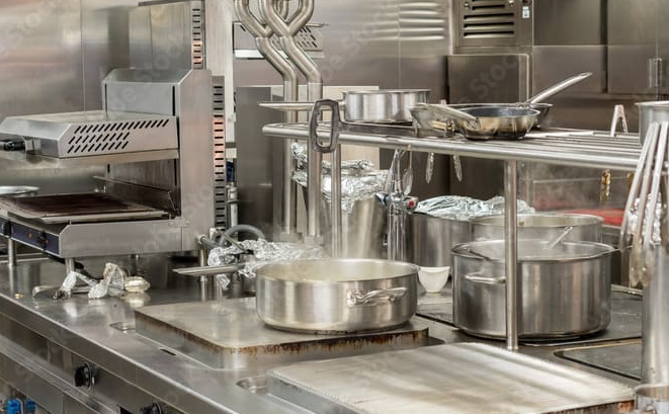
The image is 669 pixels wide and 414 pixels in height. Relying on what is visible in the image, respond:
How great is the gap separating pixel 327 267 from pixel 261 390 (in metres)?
0.55

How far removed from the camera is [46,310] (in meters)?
3.36

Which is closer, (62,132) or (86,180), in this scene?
(62,132)

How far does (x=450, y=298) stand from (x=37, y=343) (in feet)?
3.87

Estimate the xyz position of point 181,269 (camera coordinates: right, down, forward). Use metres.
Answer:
(-0.38, 0.16, 3.06)

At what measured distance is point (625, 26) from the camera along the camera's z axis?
5.51 m

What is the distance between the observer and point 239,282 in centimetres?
354

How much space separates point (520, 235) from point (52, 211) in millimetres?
1638

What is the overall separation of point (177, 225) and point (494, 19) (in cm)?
241

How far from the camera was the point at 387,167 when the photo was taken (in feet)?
16.4

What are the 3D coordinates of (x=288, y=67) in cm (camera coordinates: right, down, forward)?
(-12, -37, 329)

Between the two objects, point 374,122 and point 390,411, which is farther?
point 374,122

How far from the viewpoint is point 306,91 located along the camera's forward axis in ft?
11.0

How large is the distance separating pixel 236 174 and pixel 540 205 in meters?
1.82

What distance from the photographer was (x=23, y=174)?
202 inches

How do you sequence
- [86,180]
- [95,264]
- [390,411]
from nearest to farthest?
[390,411] → [95,264] → [86,180]

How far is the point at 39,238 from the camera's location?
3.74 meters

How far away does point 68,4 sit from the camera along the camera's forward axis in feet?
16.9

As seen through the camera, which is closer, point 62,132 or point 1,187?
point 62,132

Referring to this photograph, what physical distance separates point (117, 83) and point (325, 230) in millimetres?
1191

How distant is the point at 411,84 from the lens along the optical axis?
230 inches

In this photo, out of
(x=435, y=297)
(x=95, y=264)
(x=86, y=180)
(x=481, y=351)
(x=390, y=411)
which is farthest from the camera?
(x=86, y=180)

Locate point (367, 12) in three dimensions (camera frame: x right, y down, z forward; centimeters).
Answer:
(16, -90, 574)
